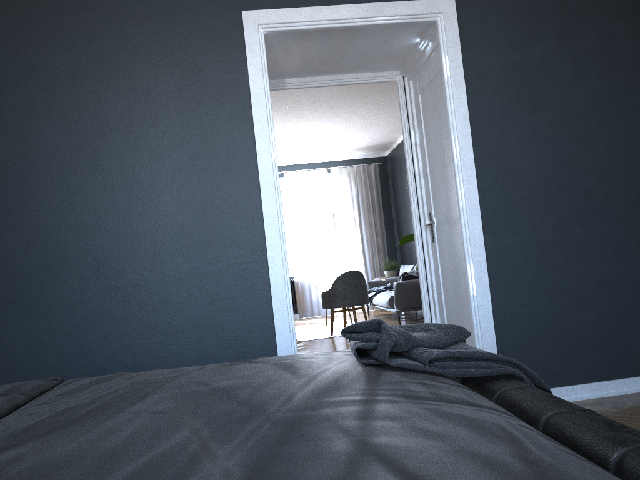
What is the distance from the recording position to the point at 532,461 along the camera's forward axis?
0.69 m

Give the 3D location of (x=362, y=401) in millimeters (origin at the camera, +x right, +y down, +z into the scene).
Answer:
(75, 270, 979)

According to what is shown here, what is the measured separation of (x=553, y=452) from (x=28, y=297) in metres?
2.74

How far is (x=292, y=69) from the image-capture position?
3.74 metres

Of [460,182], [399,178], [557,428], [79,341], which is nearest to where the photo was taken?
[557,428]

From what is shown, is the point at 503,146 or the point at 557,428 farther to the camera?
the point at 503,146

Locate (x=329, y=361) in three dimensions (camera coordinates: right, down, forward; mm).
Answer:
(24, 294, 1445)

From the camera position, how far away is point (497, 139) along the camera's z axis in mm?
3080

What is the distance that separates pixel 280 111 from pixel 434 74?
4.12m

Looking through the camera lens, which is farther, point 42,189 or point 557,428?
point 42,189

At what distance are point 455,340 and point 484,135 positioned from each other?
1.80 meters

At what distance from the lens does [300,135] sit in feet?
28.7

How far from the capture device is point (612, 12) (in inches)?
125

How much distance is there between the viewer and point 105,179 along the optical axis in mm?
2873

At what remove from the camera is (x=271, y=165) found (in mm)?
2927

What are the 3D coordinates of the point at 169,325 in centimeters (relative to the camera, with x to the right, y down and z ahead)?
(-78, 40, 287)

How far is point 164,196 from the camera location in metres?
2.90

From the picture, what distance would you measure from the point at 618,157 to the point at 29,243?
10.6 ft

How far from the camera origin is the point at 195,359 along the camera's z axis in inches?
113

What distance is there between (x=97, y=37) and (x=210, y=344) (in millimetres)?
1712

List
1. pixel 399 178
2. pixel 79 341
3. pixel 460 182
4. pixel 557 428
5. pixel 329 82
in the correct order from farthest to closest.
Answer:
1. pixel 399 178
2. pixel 329 82
3. pixel 460 182
4. pixel 79 341
5. pixel 557 428

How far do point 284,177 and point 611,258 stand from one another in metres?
8.12

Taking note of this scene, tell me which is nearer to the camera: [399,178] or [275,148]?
[275,148]
